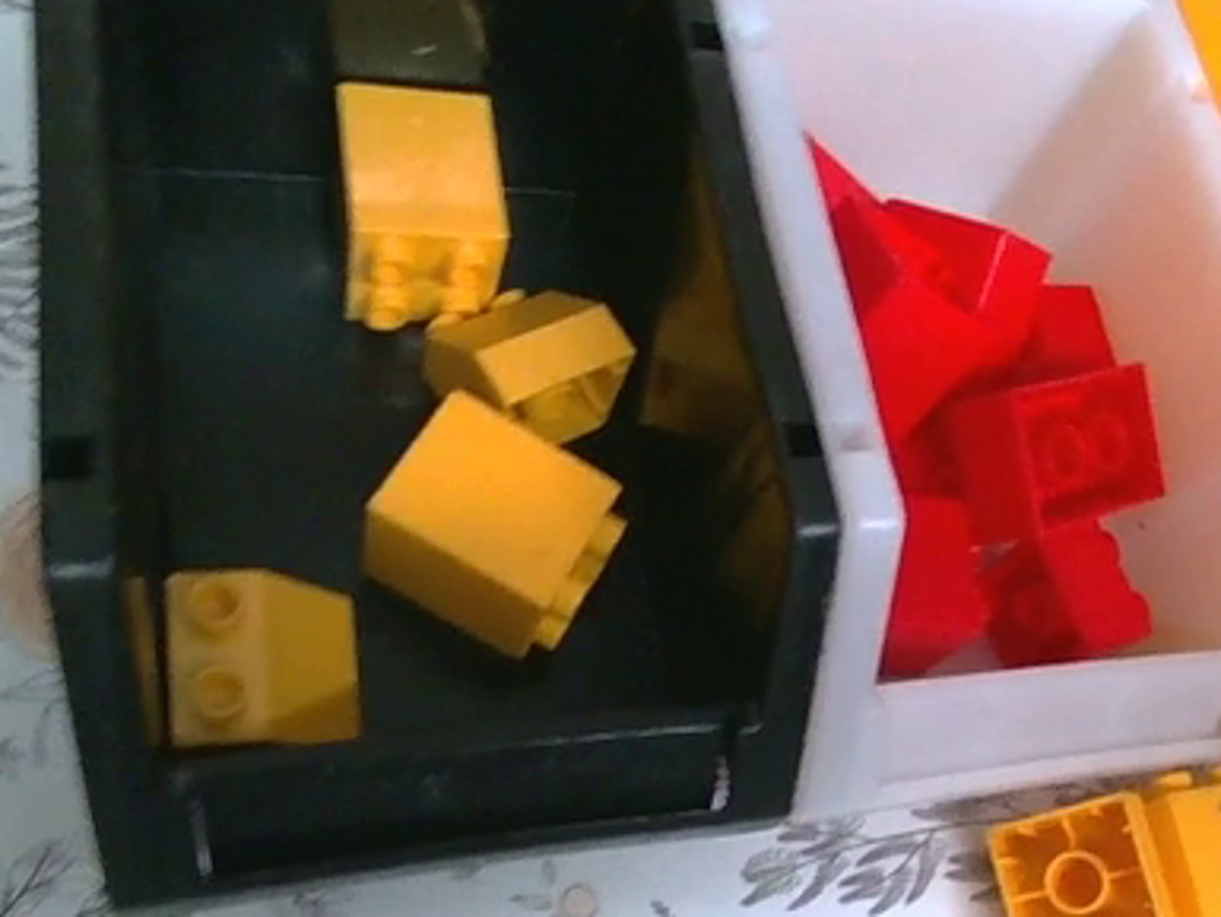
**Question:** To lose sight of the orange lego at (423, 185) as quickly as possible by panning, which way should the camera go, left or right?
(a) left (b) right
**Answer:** (b) right

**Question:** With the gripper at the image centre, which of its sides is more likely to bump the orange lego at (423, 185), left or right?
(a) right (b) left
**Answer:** (b) left

